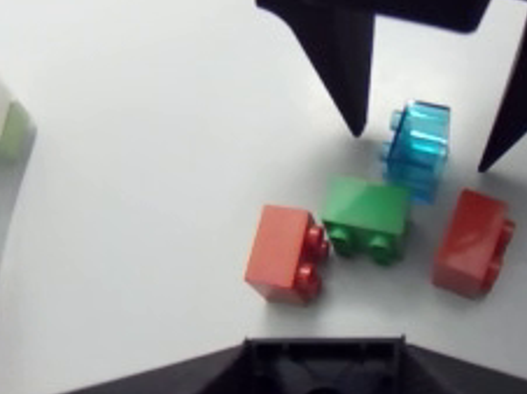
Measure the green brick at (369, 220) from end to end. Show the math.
Actual size ≈ 3.2 cm
Opposite edges: (322, 213), (405, 227)
Size in pixels = √((405 − 322)² + (227 − 213)²) = 84 px
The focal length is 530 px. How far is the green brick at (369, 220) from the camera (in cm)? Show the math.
Depth = focal length × actual size / size in pixels = 530 × 3.2 / 84 = 20.2 cm
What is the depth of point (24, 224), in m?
0.262
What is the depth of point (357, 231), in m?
0.200
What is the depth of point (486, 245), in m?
0.186
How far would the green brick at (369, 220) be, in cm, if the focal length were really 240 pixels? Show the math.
Depth = focal length × actual size / size in pixels = 240 × 3.2 / 84 = 9.1 cm
